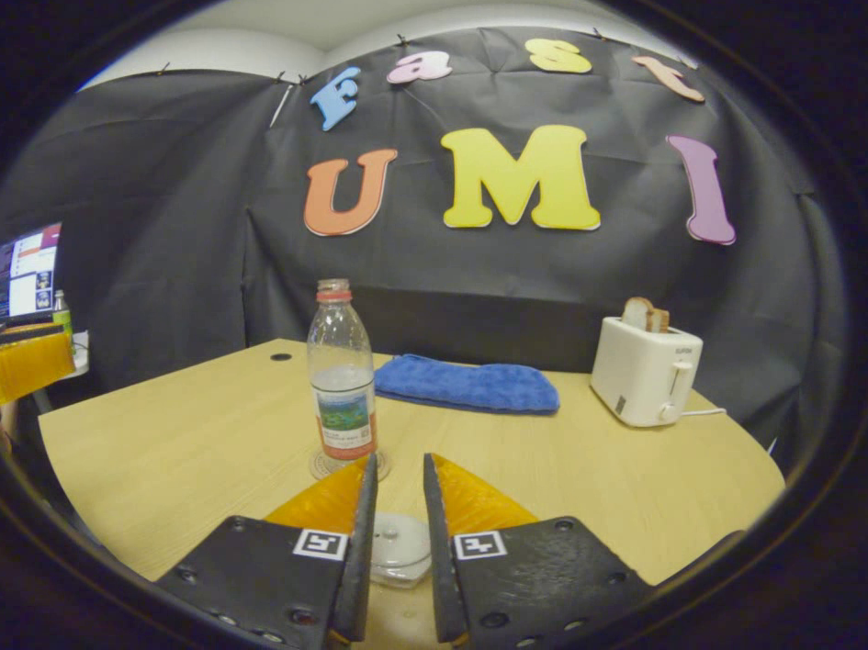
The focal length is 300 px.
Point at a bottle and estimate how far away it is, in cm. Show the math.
Pixel: (339, 341)
Endpoints: (309, 372), (372, 365)
Size in pixels = √((372 − 309)² + (372 − 365)²) = 63 px
Real size ≈ 5.6 cm
Depth = focal length × real size / size in pixels = 300 × 5.6 / 63 = 26.7 cm
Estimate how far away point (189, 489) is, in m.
0.238
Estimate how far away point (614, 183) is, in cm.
42.8
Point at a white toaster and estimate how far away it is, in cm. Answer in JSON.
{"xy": [645, 362], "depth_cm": 32.8}
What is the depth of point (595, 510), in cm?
21.1
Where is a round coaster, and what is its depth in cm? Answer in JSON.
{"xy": [322, 465], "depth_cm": 31.7}
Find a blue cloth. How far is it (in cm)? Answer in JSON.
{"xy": [501, 389], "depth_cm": 50.0}
